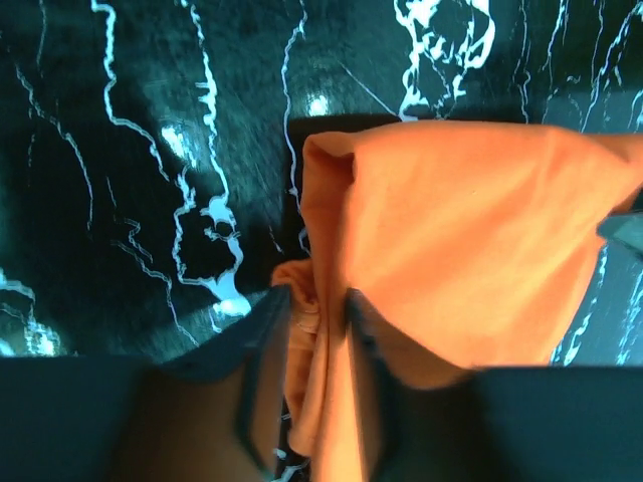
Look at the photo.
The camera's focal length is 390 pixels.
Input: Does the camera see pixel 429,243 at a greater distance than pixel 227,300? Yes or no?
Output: yes
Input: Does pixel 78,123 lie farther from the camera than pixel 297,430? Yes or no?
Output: no
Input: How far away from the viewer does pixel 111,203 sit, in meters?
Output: 0.114m
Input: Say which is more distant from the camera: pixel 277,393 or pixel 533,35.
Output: pixel 533,35
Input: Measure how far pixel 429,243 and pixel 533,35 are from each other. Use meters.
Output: 0.116m
